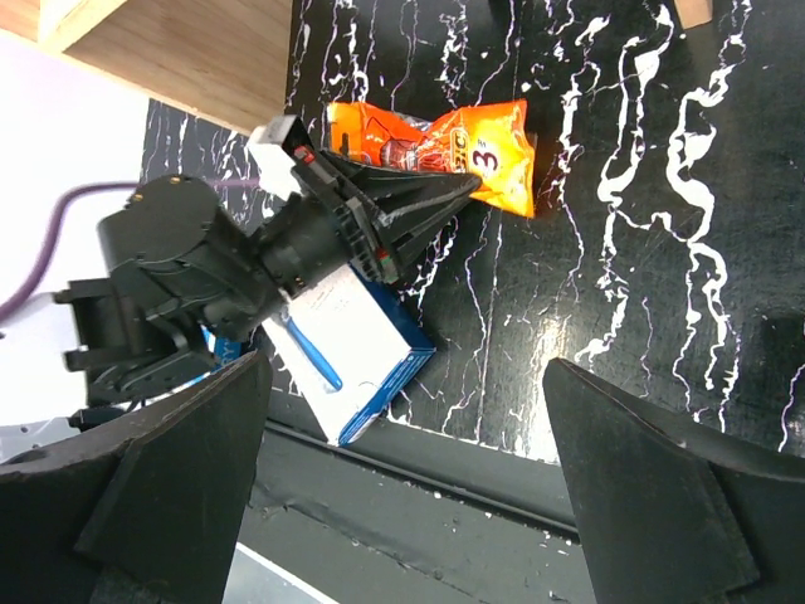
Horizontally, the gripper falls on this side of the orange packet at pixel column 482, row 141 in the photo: left
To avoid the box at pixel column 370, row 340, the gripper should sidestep right.
